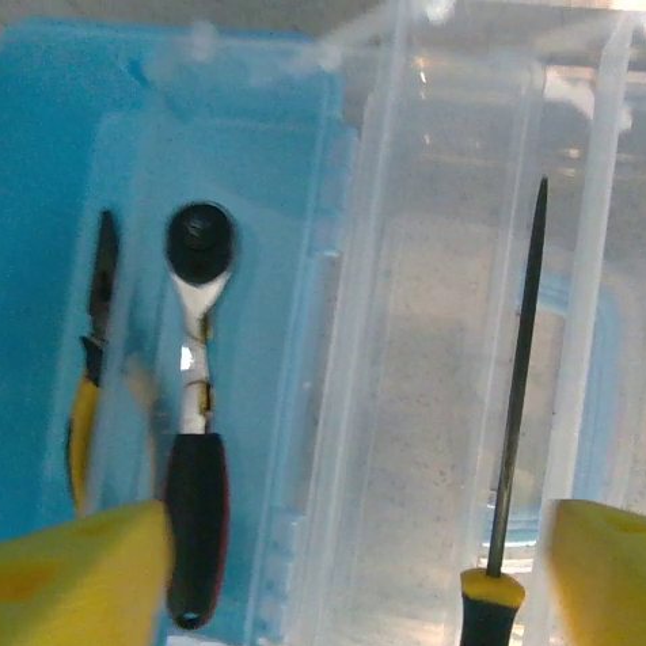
If the gripper wants to line up with the yellow-and-black handle @ (512, 409), which way should it move laterally?
right

Toward which side of the frame must the box @ (26, 204) be moved to get to the yellow-and-black handle @ (512, 409)? Say left or right.
right

With respect to the camera, is the yellow-and-black handle @ (512, 409) moved farther or closer when it's brought to the box @ (26, 204)?
farther

Is the lid @ (428, 341) positioned on the left of my jaws?
no

in this photo, which way does the black-handled ratchet @ (194, 421) have to slide to end up at the lid @ (428, 341): right or left?
right

Okay, so there's the lid @ (428, 341). Is the yellow-and-black handle @ (512, 409) closer to the camera than that, or farther?
closer

